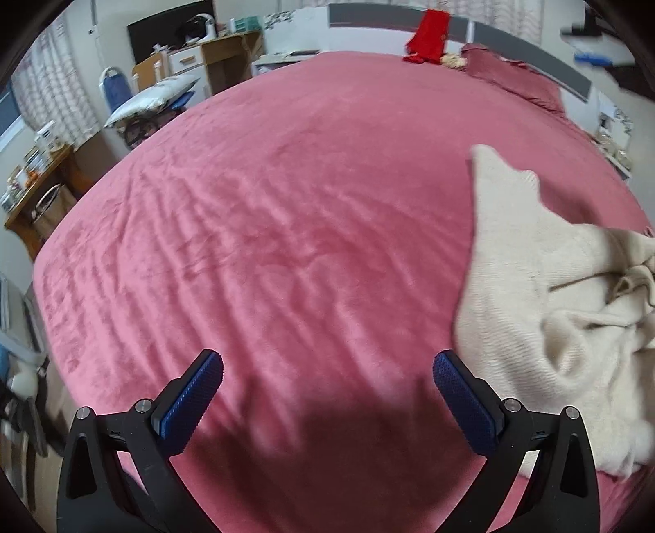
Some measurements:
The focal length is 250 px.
Input: Depth-wise, how much farther is the white pillow at (151, 98) than the spot at pixel (276, 347), in centimetres?
Output: around 48.5 cm
Input: Compute the depth of the spot at pixel (172, 204) in camera coordinates. I need it in centimetres.
Output: around 26.1 cm
Input: Which one is closer to the lens, the pink bedspread at (286, 213) or the spot at pixel (350, 283), in this image?
Output: the spot at pixel (350, 283)
Input: which is nearer, the spot at pixel (308, 94) or the spot at pixel (312, 83)
Output: the spot at pixel (308, 94)
